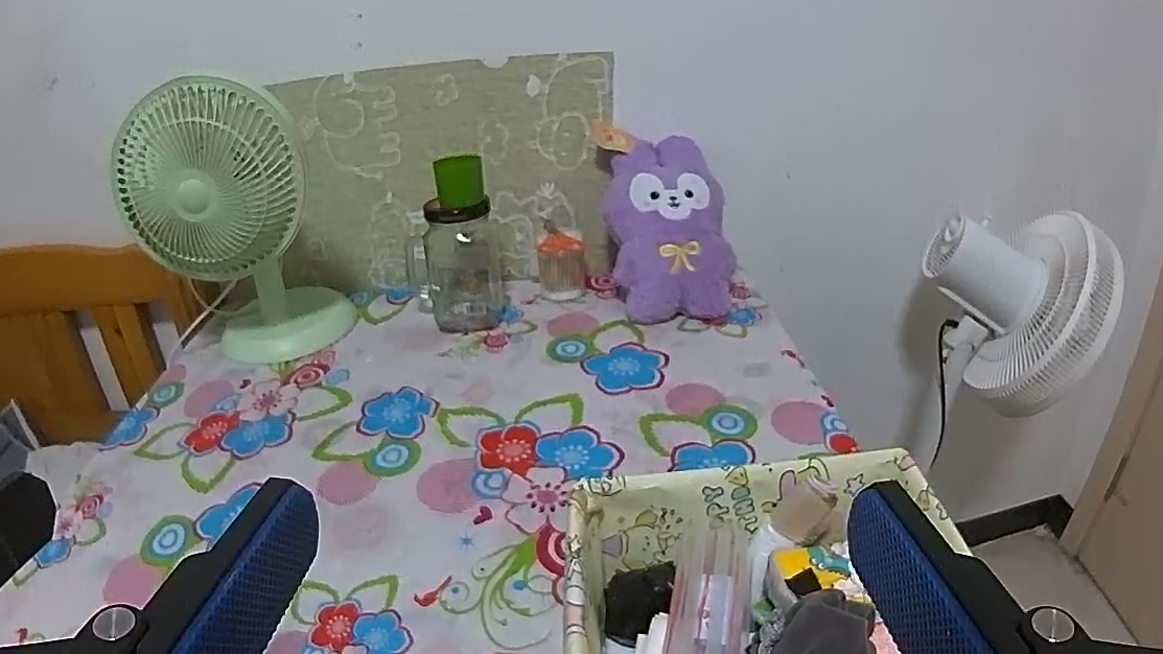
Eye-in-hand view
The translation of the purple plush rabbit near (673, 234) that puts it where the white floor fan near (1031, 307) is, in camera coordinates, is 0.47 meters to the right, 0.08 meters down and 0.02 meters back.
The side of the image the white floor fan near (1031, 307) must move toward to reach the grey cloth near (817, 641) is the left.
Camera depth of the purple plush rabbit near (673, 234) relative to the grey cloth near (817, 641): farther.
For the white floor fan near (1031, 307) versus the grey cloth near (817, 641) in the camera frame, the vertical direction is up.
